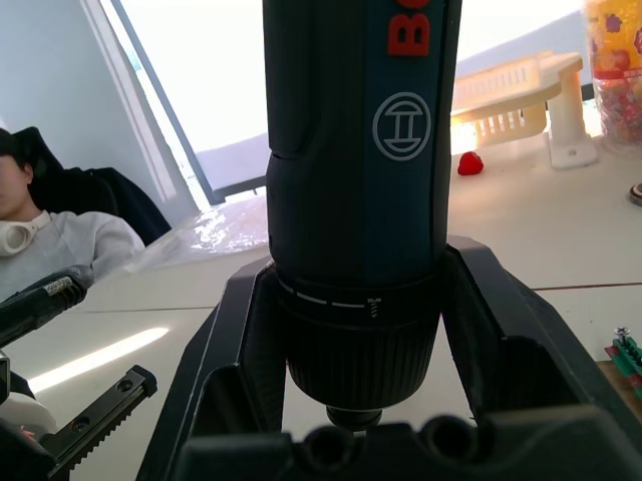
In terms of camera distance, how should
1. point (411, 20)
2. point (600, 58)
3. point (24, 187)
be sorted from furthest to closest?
point (24, 187) → point (600, 58) → point (411, 20)

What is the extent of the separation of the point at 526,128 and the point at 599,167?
0.089m

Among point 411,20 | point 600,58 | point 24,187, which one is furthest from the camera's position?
point 24,187

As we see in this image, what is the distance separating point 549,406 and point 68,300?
169 millimetres

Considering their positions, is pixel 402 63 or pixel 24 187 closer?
pixel 402 63

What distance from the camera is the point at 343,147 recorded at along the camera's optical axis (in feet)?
0.222

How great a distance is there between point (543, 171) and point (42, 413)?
49.5 cm

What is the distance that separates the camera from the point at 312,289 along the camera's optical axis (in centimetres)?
7.7

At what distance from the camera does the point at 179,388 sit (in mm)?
63

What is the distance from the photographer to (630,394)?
17.8 cm

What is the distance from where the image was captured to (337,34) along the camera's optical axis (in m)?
0.063

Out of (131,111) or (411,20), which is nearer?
(411,20)

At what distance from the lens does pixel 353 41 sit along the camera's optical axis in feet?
0.205

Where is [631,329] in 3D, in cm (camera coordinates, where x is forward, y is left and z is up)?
(21.3, -17.3, -4.9)

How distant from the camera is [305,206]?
73 millimetres

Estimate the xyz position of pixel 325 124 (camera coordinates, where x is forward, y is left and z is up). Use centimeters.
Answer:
(6.8, 0.0, 2.1)

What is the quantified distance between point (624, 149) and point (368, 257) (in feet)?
1.435

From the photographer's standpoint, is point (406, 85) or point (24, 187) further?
point (24, 187)

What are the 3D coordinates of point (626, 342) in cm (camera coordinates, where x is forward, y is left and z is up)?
(19.7, -15.7, -5.2)

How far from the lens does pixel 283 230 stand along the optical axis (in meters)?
0.078

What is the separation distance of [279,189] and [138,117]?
1206 mm

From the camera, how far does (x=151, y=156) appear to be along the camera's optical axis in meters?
1.132

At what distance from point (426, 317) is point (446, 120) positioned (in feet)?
0.132
